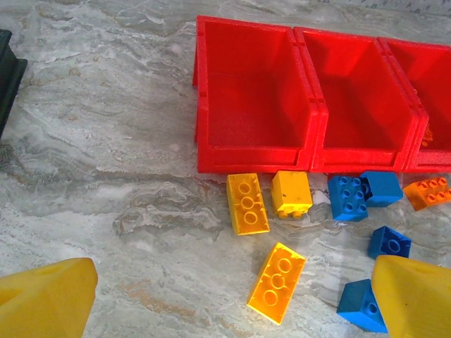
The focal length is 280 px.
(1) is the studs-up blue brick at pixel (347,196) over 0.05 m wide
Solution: no
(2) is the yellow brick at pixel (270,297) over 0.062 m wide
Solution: no
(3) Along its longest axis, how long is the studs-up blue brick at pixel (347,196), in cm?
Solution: 5.0
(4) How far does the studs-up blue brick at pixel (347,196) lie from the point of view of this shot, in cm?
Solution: 30.2
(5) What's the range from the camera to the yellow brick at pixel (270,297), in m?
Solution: 0.241
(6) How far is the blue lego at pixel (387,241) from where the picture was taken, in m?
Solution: 0.287
